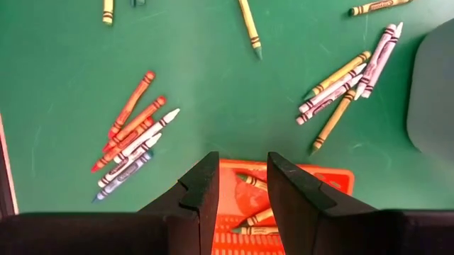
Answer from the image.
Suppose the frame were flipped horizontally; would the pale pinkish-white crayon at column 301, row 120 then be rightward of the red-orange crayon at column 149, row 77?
No.
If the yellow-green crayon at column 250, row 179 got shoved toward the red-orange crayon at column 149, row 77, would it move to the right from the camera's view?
No.
